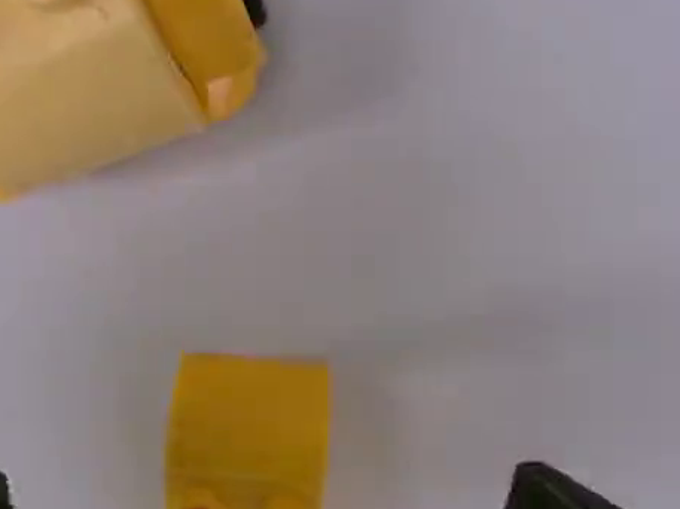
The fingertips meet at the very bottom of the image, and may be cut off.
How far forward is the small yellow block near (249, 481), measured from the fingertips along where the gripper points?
around 1.0 cm

